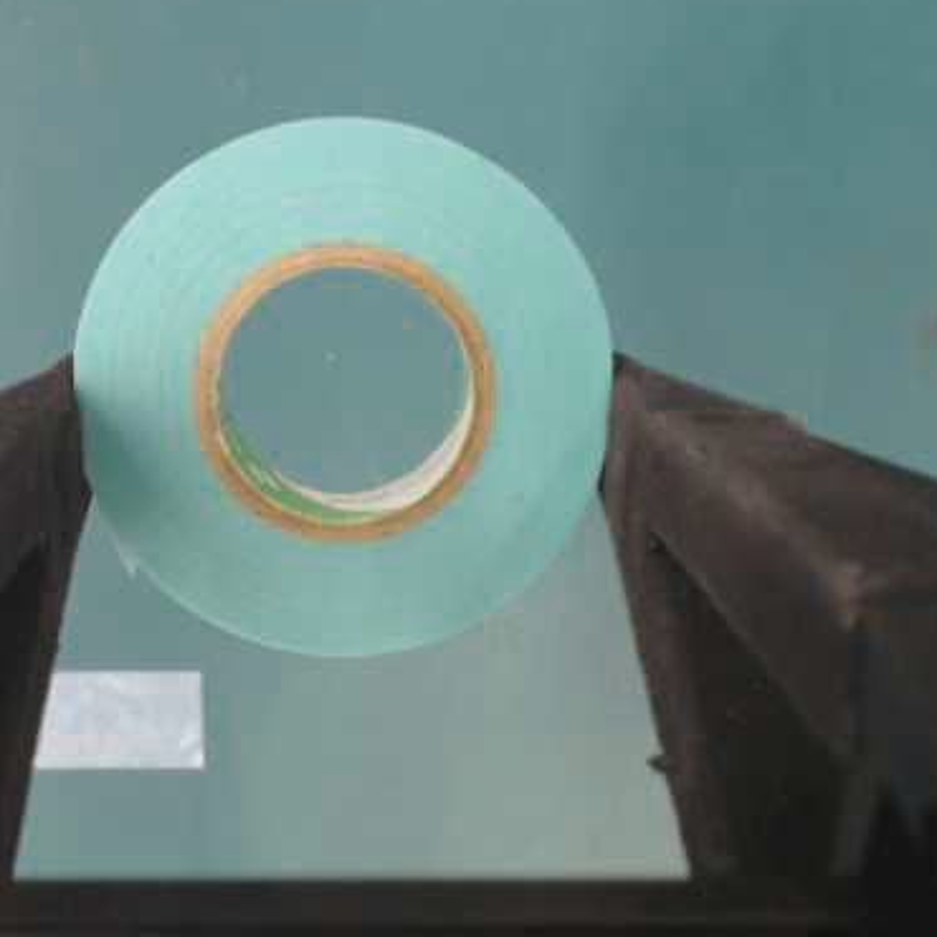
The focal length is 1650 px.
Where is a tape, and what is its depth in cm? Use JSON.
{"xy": [302, 568], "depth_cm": 16.3}
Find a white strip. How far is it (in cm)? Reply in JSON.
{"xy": [110, 720], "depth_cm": 29.4}
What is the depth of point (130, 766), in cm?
29.5
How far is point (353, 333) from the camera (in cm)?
28.6
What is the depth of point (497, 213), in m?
0.158
